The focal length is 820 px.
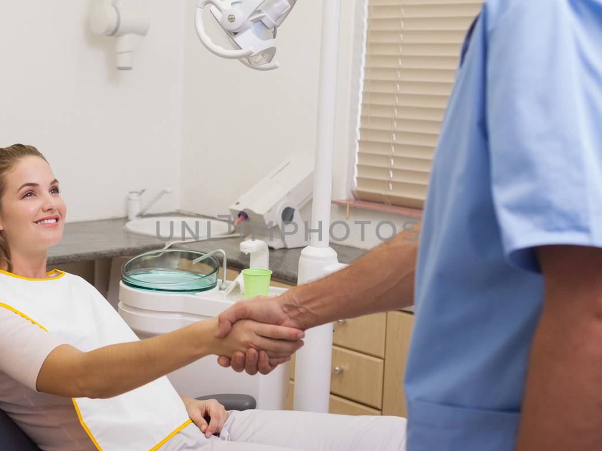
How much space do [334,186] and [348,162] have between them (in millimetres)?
112

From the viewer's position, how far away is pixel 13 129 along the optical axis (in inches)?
127

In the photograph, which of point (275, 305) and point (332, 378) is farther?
point (332, 378)

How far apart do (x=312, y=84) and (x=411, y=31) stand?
0.48m

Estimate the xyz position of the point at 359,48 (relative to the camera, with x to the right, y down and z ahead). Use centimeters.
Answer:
(23, -69, 322)

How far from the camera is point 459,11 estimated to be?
2.92 m

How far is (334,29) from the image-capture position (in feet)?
7.00

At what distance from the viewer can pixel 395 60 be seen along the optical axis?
3.12 m

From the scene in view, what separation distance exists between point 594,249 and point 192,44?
3.26m

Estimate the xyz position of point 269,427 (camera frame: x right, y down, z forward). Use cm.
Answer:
(-7, 46, 185)

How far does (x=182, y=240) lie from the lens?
3.24m

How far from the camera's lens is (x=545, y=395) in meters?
0.71

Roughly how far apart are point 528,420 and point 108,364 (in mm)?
968

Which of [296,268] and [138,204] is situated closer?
[296,268]

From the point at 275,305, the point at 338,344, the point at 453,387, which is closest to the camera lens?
the point at 453,387

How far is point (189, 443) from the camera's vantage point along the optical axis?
174cm

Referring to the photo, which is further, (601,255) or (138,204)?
(138,204)

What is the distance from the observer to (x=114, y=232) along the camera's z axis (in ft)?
10.8

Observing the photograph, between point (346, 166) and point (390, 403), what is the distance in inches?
40.1

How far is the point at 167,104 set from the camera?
12.4ft

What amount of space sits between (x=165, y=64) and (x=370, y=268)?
2582 millimetres

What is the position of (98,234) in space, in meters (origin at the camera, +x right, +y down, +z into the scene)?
(-0.80, 0.04, 3.24)

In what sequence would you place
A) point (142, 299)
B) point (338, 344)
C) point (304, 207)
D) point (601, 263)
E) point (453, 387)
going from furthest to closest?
point (304, 207)
point (338, 344)
point (142, 299)
point (453, 387)
point (601, 263)
